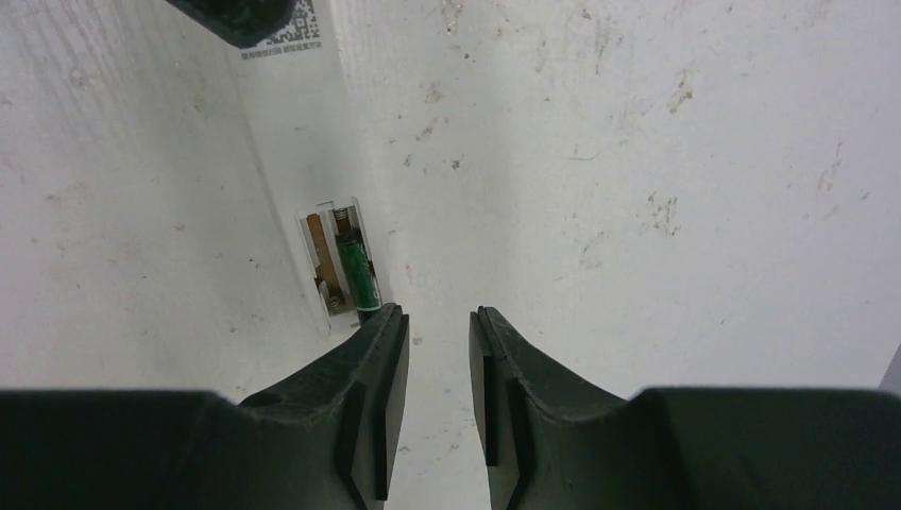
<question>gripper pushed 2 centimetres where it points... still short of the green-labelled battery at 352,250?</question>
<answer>Yes.</answer>
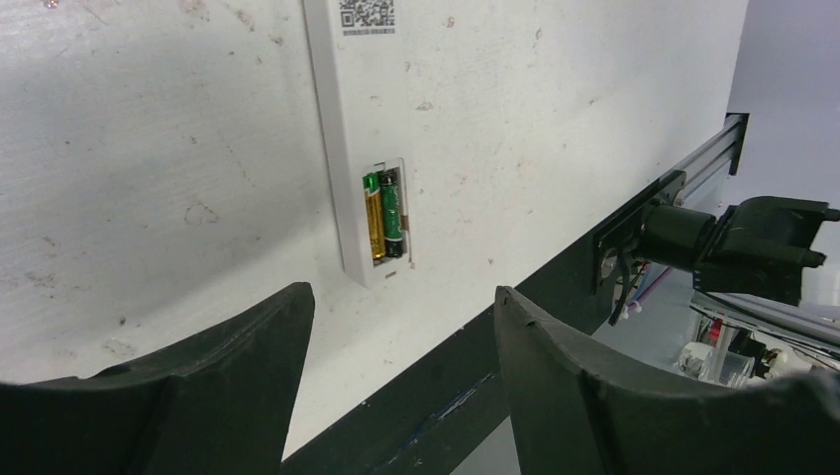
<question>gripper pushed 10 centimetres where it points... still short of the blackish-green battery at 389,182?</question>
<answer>No.</answer>
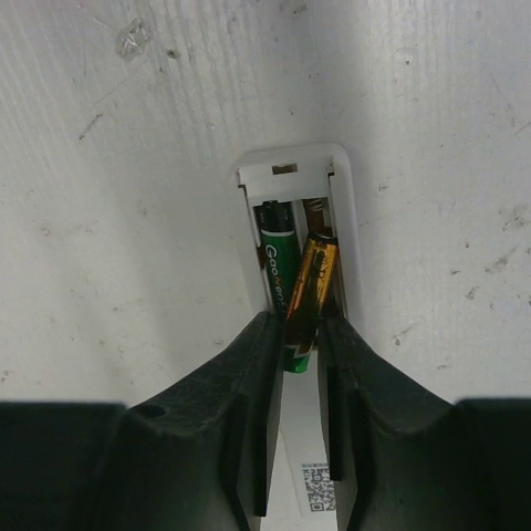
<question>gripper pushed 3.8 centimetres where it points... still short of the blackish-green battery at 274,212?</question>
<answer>No.</answer>
